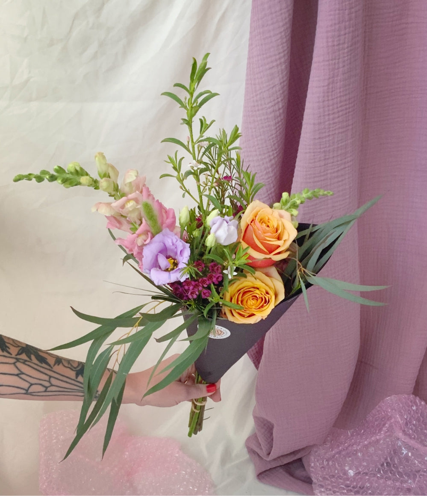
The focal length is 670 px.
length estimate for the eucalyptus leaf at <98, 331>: 11.9 cm
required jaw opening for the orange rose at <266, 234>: 6.5 cm
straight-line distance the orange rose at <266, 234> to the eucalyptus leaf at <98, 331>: 21.9 cm
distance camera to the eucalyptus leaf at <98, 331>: 73.6 cm
